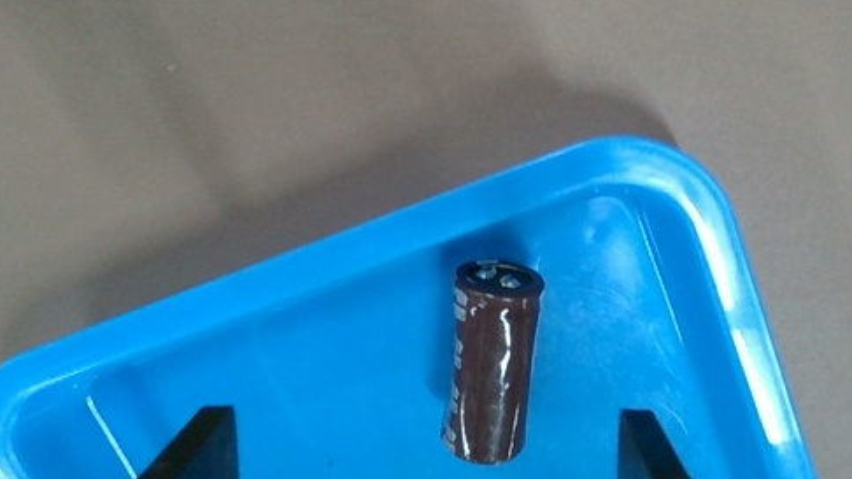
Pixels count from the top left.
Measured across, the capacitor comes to 1.0 inches.
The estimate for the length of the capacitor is 2.6 inches.
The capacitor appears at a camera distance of 8.3 inches.
